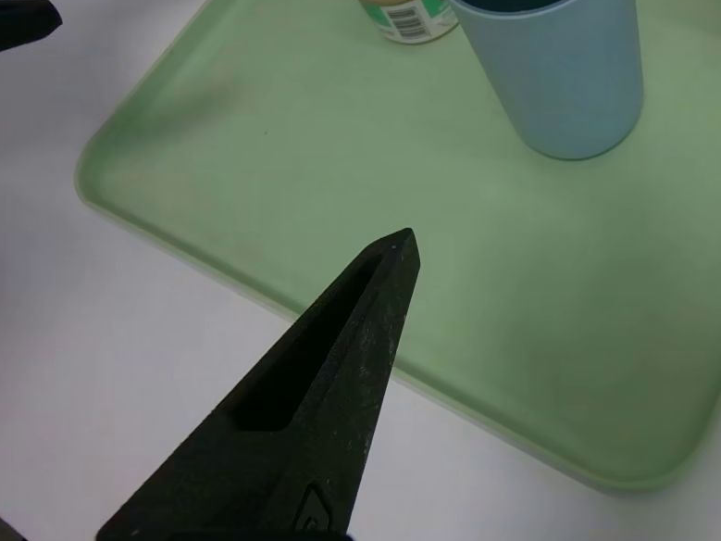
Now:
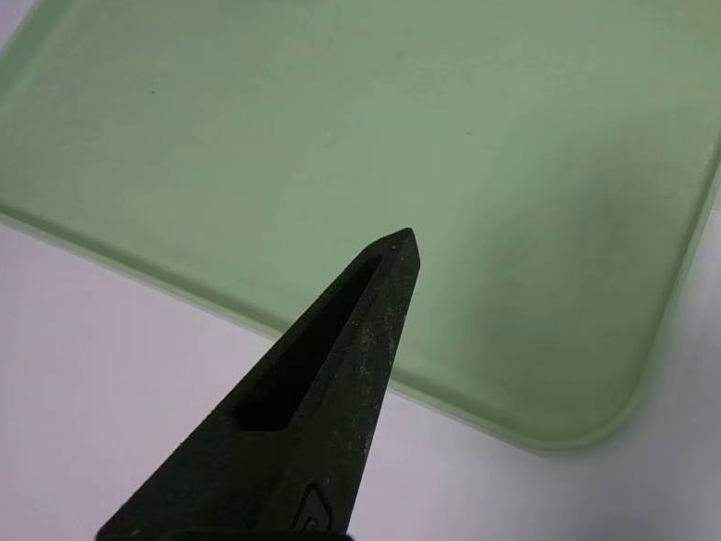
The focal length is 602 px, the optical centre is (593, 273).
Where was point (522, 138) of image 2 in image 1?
[606, 201]
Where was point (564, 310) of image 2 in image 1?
[636, 363]
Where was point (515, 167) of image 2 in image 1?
[599, 227]
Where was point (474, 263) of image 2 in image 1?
[556, 311]
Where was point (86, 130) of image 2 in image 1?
[207, 154]
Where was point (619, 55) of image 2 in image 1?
[699, 133]
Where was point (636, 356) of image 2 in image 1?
[700, 411]
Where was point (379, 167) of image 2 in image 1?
[473, 214]
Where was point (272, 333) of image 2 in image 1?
hidden
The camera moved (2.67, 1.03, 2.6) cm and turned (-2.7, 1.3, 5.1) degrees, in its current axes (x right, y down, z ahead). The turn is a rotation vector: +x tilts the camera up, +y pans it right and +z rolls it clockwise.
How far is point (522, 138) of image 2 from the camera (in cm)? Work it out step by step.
Match in image 1: (606, 201)
Lens distortion: small
With the camera's turn undone = (606, 201) rotated by (2.7, -1.3, -5.1) degrees = (585, 172)
Shift in x = 585 - 522 = 63 px
Pixels from centre = 585 - 593 = -8 px
Depth = (focal length * move right - pixels from centre * move ahead) / shift = (602 * 2.67 - (-8) * 2.6) / 63 = (1607.34 - (-20.8)) / 63 = 1628.14 / 63 = 25.8 cm
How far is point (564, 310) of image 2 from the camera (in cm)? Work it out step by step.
Match in image 1: (636, 363)
Lens distortion: small
With the camera's turn undone = (636, 363) rotated by (2.7, -1.3, -5.1) degrees = (629, 331)
Shift in x = 629 - 564 = 65 px
Pixels from centre = 629 - 593 = 36 px
Depth = (focal length * move right - pixels from centre * move ahead) / shift = (602 * 2.67 - 36 * 2.6) / 65 = (1607.34 - 93.6) / 65 = 1513.74 / 65 = 23.3 cm
